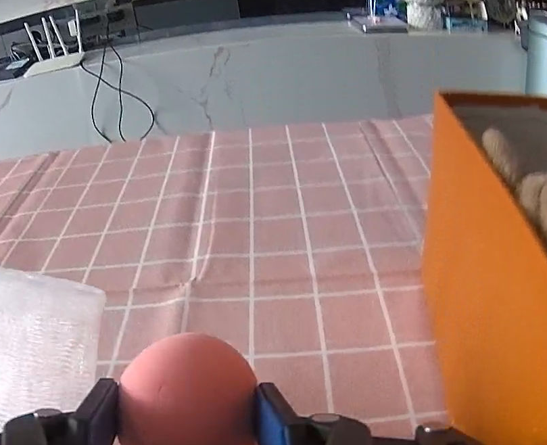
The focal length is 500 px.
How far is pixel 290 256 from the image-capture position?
331mm

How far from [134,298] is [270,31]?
4.420ft

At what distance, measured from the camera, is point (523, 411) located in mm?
130

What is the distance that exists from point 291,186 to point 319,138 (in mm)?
98

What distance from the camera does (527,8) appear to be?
1477 millimetres

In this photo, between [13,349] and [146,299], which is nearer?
[13,349]

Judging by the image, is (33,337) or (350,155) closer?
(33,337)

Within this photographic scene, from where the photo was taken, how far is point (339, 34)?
4.607 feet

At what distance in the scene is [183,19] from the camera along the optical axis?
158.5 cm

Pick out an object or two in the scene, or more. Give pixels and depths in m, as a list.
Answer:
- white marble counter [264,76]: 1.439 m
- open orange box [508,292]: 0.151 m
- pink ball [188,414]: 0.117 m

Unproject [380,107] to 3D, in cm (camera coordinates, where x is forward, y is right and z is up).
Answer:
(149.5, 33.0, 35.1)

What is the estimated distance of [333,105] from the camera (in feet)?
4.893

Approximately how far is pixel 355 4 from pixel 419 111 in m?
0.424

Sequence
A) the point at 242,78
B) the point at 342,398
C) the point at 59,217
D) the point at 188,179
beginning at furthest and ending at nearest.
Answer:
the point at 242,78
the point at 188,179
the point at 59,217
the point at 342,398

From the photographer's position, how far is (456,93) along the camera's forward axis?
23.9 cm

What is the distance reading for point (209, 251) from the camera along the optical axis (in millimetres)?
342

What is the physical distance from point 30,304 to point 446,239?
0.193 meters

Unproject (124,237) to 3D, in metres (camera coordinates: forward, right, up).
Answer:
(0.368, -0.112, -0.010)
